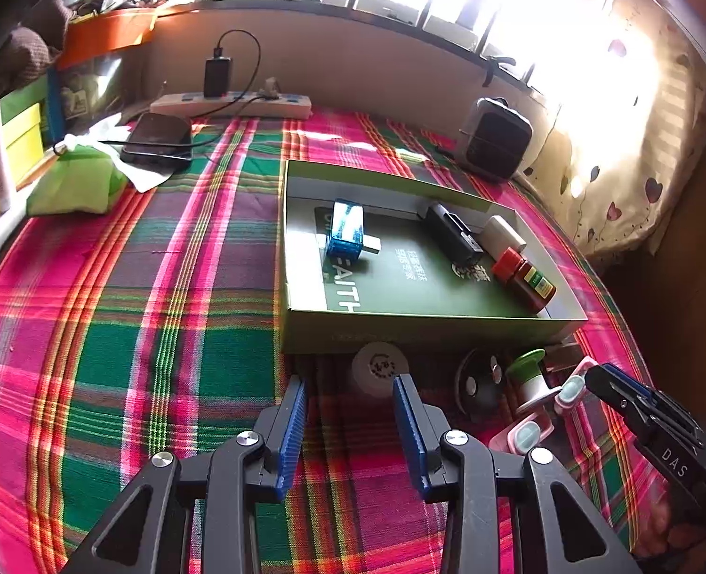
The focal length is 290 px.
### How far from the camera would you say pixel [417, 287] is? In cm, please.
about 19.8 cm

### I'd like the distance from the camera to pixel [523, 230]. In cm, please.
about 26.6 cm

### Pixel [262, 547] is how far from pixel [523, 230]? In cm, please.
about 33.3 cm

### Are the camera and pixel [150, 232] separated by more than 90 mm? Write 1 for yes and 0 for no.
1

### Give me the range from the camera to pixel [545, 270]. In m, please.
about 0.237 m

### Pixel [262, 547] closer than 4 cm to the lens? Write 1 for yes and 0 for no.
0

